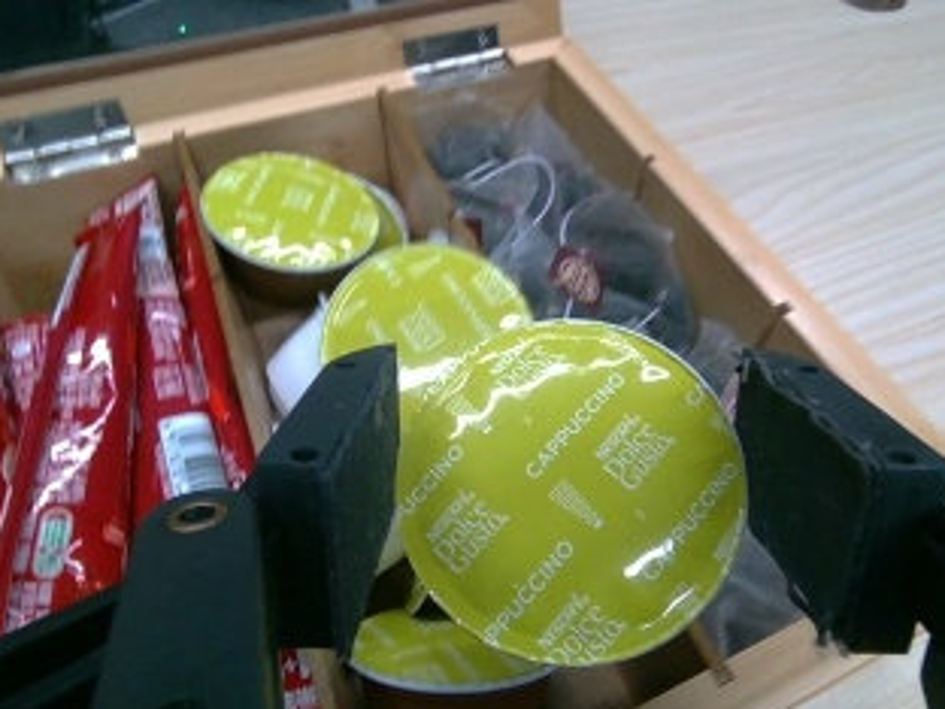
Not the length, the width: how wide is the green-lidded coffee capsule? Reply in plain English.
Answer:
About 0.05m, judging by the image.
